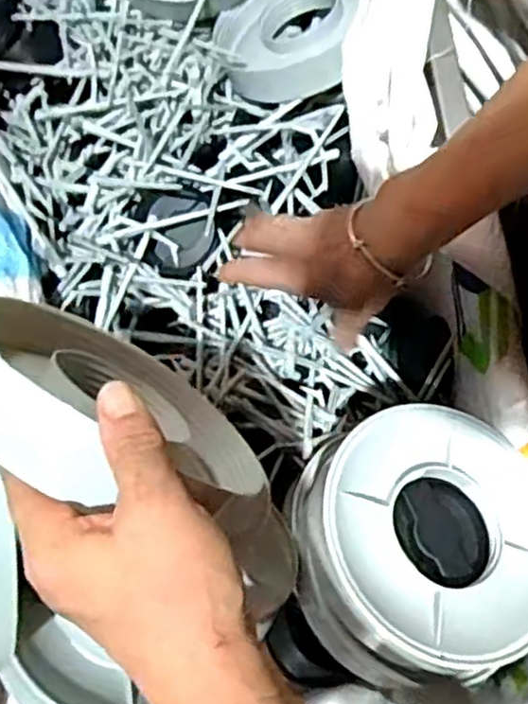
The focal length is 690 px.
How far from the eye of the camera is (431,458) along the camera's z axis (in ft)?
1.431

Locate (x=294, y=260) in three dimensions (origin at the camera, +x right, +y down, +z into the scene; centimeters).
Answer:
(2.1, -6.1, 46.9)

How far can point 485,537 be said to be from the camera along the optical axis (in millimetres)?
422

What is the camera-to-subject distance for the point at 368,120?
0.539 meters

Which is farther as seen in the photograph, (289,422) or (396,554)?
(289,422)

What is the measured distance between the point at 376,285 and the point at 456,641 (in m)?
0.215

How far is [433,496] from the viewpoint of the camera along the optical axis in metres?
0.431

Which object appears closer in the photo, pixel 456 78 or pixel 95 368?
pixel 95 368

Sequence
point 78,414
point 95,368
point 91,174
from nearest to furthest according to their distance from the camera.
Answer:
point 78,414, point 95,368, point 91,174

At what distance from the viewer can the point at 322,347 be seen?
1.910ft

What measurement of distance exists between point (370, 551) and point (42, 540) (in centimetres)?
20.6

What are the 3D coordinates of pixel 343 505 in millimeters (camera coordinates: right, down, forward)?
(46, 90, 400)

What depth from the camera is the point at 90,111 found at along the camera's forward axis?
0.633m

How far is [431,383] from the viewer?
1.862 feet

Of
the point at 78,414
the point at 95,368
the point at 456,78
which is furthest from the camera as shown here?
the point at 456,78

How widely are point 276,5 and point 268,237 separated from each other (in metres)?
0.281

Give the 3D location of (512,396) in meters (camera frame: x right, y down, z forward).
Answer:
(0.174, 0.031, 0.477)

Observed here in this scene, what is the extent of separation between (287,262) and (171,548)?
27.4cm

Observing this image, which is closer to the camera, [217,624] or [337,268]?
[217,624]

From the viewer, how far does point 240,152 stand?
2.023ft

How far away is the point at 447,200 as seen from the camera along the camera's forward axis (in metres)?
0.372

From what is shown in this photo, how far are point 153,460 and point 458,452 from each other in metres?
0.253

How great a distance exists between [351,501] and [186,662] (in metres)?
0.195
